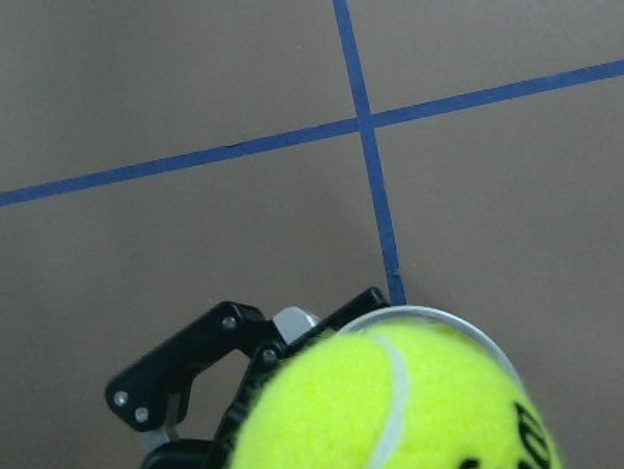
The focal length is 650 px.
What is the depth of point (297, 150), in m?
0.46
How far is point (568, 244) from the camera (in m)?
0.42
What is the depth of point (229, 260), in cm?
45.0
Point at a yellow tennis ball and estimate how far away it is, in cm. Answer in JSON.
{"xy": [395, 413], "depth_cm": 12.0}
